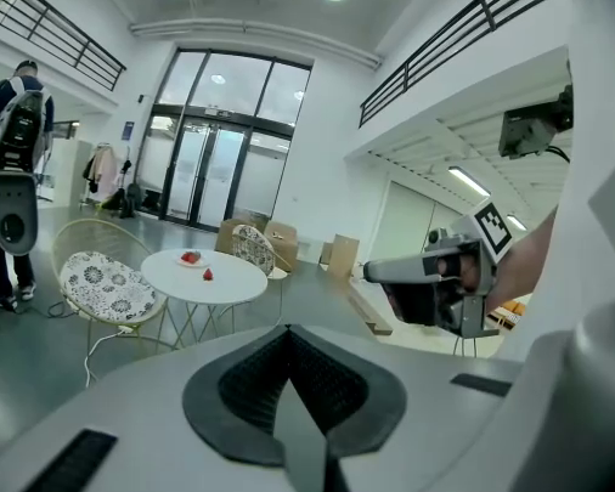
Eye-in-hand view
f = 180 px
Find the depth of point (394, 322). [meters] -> roughly 2.71 metres
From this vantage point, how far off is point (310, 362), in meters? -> roughly 0.09 metres
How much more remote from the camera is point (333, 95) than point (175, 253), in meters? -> roughly 2.65 metres
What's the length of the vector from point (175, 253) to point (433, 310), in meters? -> roughly 0.90 metres
